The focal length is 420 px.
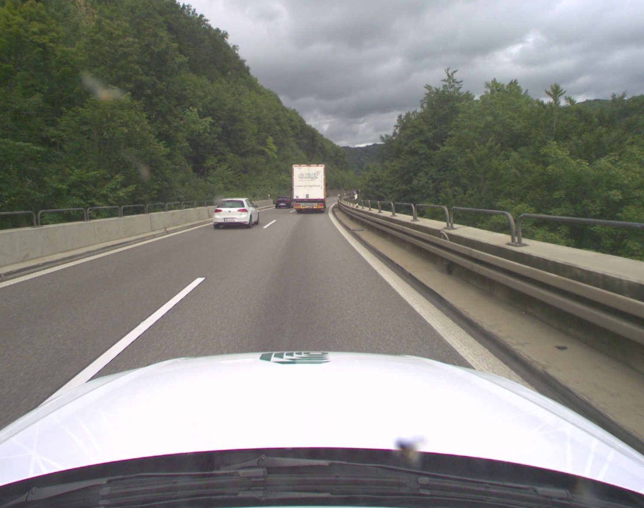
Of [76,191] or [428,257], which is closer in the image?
[428,257]

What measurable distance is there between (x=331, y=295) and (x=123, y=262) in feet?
17.9

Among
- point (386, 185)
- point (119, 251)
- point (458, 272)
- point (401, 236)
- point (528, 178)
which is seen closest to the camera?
point (458, 272)

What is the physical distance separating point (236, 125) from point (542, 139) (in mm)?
49477

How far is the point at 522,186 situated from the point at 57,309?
18.8 metres

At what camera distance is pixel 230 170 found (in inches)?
2432

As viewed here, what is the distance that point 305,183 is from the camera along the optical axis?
3218cm

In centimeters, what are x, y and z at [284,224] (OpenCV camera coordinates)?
(-204, -158, 2202)

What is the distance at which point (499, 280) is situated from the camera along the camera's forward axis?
532cm

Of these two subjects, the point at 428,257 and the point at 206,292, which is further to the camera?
the point at 428,257

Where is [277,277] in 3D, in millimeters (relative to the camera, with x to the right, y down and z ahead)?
(-838, 415, 7789)

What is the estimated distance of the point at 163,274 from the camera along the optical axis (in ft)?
26.5

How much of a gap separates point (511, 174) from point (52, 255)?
24.8 metres

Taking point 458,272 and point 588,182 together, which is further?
point 588,182

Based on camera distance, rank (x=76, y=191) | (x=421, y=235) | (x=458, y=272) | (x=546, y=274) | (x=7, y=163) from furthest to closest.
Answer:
1. (x=76, y=191)
2. (x=7, y=163)
3. (x=421, y=235)
4. (x=458, y=272)
5. (x=546, y=274)

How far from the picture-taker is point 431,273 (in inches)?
298

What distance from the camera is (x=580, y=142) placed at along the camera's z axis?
55.2ft

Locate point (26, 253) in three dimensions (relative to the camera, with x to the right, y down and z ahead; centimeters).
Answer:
(-676, 0, 916)

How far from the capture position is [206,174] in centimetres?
6231

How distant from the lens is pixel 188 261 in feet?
31.5

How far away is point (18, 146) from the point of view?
15300mm

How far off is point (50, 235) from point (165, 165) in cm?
1491

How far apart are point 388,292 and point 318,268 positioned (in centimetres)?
223
